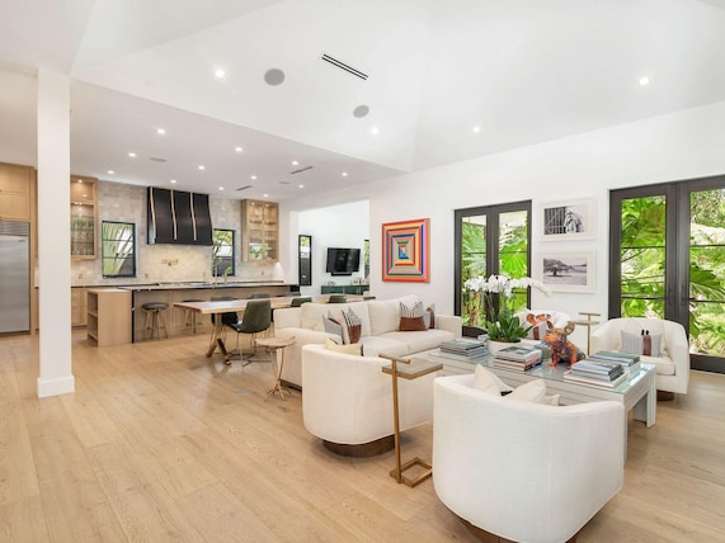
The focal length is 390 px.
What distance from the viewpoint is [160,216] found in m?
9.15

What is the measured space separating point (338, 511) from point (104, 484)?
4.88ft

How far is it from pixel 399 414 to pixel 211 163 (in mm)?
5935

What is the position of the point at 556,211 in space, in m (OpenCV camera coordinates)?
(2.89, -0.90, 5.65)

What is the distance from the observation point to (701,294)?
464 cm

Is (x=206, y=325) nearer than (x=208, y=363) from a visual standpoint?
No

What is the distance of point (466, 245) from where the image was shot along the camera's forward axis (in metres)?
6.96

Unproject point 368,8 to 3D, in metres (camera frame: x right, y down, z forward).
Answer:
(0.08, -3.00, 4.38)

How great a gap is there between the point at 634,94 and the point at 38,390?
24.4 feet

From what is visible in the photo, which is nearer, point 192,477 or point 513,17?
point 192,477

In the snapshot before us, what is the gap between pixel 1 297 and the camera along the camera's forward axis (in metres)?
7.10

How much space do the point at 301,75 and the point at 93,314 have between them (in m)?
5.42

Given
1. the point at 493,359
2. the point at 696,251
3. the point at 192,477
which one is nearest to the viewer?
the point at 192,477

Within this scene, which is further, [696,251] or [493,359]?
[696,251]

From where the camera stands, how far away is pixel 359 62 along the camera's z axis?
4960 mm

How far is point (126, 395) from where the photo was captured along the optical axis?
405 centimetres

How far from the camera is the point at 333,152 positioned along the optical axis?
244 inches

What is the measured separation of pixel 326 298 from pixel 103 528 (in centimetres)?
669

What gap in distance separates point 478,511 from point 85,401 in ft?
12.7

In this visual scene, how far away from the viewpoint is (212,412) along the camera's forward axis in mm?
3571

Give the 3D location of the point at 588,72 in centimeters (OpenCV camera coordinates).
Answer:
(276, -242, 462)

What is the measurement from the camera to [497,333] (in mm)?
3357

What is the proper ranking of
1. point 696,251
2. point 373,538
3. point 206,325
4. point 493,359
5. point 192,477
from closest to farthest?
1. point 373,538
2. point 192,477
3. point 493,359
4. point 696,251
5. point 206,325
